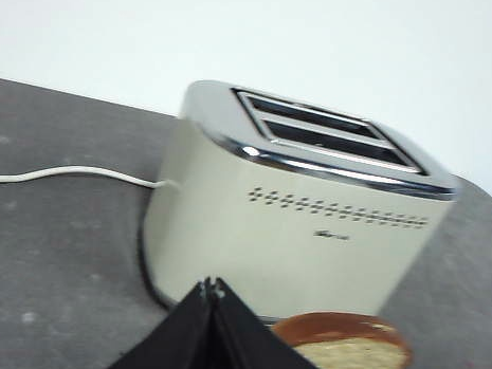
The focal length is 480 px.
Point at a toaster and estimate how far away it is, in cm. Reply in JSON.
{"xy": [307, 204], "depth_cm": 37.3}
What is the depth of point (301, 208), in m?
0.374
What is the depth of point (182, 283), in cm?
40.9
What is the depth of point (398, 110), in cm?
91.6
